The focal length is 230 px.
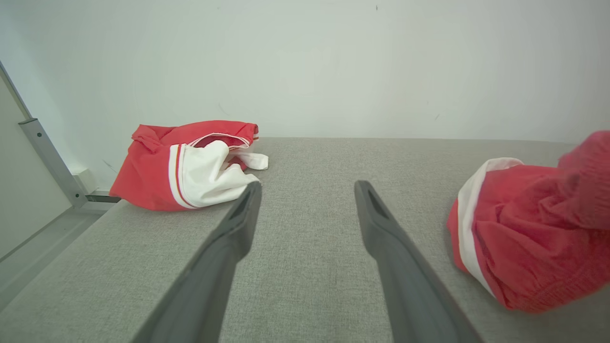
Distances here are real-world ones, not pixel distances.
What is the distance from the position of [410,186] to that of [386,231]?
0.254 m

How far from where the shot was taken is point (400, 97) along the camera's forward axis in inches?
23.58

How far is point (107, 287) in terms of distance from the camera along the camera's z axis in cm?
21.9

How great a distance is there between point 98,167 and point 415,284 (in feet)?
3.565

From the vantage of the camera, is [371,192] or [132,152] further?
[132,152]

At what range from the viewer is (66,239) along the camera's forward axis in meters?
0.765

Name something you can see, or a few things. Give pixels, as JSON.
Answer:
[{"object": "garment", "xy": [524, 228]}]

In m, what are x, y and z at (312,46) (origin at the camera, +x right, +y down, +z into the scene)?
(0.021, -0.331, 0.561)

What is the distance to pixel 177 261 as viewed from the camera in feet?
0.783

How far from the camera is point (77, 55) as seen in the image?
62.4 cm

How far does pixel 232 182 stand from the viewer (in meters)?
0.296

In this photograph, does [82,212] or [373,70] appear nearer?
[373,70]

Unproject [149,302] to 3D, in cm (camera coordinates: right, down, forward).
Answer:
(-14.0, 10.9, 20.5)

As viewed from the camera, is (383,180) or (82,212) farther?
(82,212)

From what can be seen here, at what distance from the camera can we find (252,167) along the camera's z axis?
367mm

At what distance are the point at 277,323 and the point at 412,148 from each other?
14.18 inches

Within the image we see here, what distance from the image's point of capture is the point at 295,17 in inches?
21.03

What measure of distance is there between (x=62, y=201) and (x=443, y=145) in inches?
44.02
